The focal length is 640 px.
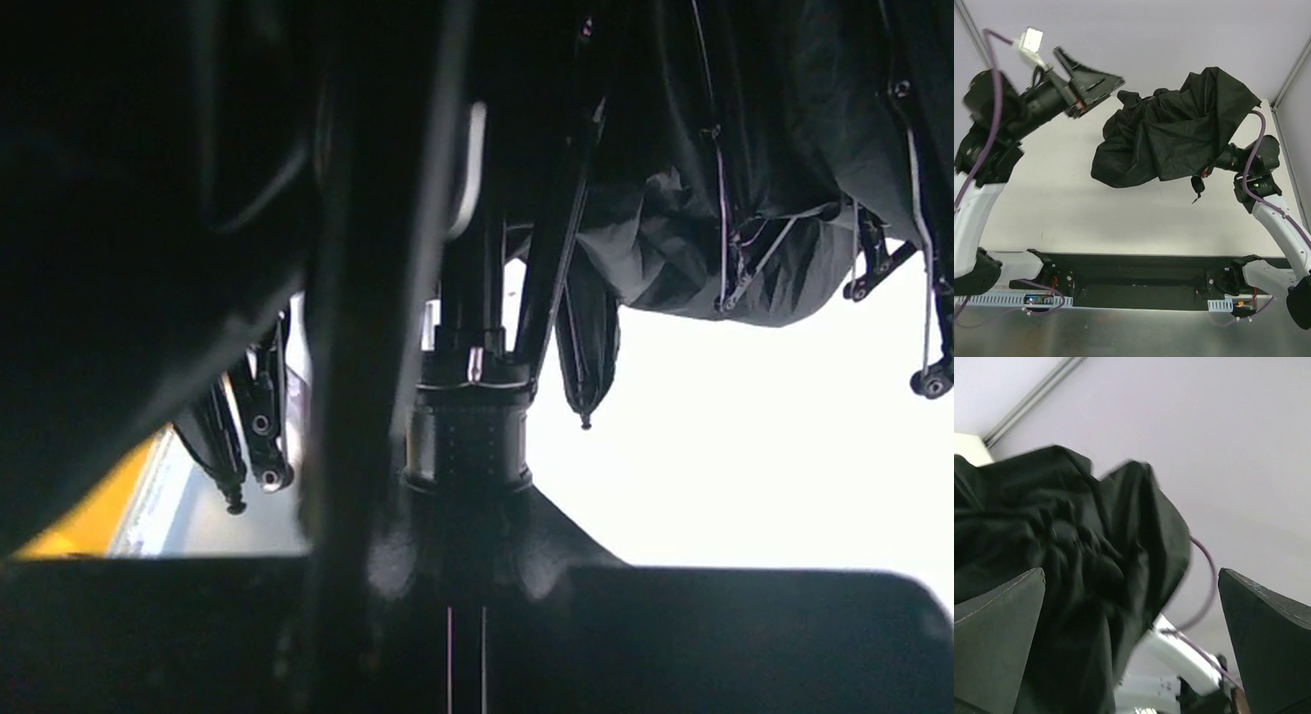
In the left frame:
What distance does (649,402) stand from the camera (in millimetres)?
614

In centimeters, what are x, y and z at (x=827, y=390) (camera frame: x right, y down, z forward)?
(29.4, 2.8, 53.6)

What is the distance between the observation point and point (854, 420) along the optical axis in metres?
0.509

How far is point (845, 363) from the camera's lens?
545mm

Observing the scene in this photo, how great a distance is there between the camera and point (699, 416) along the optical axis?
57.7 cm

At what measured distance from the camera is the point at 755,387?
57.1 cm

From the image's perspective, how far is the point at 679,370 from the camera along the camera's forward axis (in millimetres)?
623

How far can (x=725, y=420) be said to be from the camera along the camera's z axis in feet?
1.843

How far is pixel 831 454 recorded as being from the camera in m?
0.500

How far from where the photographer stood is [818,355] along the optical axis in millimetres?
563
